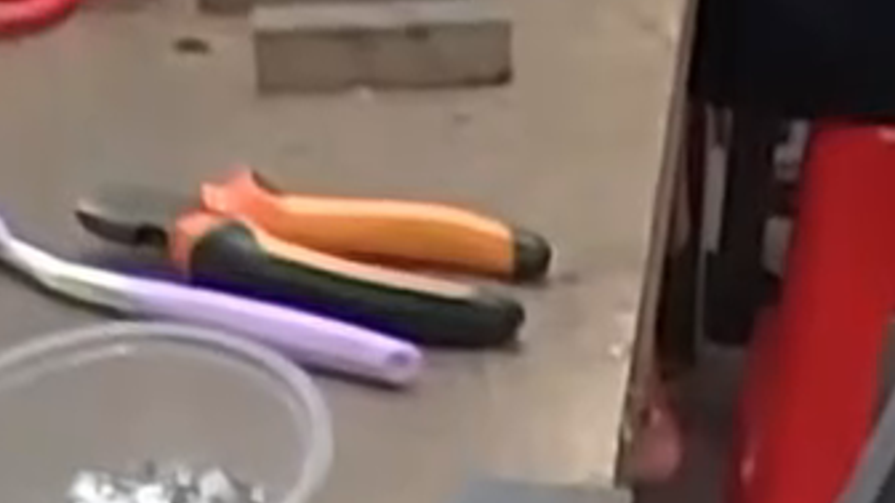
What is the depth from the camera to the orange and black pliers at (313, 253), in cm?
63.1
